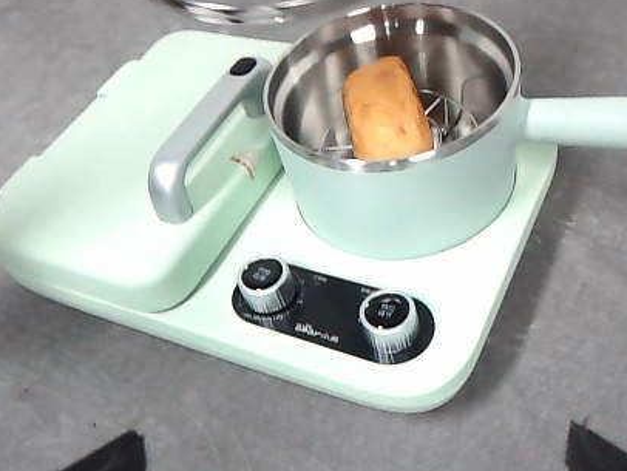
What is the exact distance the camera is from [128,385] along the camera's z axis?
0.489 m

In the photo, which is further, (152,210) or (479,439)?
(152,210)

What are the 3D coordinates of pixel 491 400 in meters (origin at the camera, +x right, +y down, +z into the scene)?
(0.111, 0.103, 0.423)

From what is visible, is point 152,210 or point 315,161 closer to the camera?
point 315,161

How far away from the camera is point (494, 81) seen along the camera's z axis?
0.432 metres

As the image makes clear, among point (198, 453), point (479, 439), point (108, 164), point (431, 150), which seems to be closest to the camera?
point (431, 150)

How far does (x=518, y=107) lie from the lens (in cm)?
40.7

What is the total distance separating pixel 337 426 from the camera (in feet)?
1.418

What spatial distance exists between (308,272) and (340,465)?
0.401 ft

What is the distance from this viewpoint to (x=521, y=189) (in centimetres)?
46.2

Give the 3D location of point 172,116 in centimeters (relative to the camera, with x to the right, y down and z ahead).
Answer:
(-10.5, -8.8, 53.6)

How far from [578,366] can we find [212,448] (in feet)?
0.781

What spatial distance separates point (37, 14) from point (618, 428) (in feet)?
2.647

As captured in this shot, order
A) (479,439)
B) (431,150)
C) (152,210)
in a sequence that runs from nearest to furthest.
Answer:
1. (431,150)
2. (479,439)
3. (152,210)

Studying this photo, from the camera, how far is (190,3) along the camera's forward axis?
32.66 inches

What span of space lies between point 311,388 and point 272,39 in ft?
1.464

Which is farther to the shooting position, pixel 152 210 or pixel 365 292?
pixel 152 210

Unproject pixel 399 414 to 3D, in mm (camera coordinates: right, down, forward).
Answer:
(54, 113, 429)

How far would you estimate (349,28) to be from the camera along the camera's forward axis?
0.464 meters

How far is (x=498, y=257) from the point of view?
16.87 inches

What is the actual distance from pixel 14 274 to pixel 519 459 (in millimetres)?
364

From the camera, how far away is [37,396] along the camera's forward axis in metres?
0.500

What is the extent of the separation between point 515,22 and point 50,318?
500mm
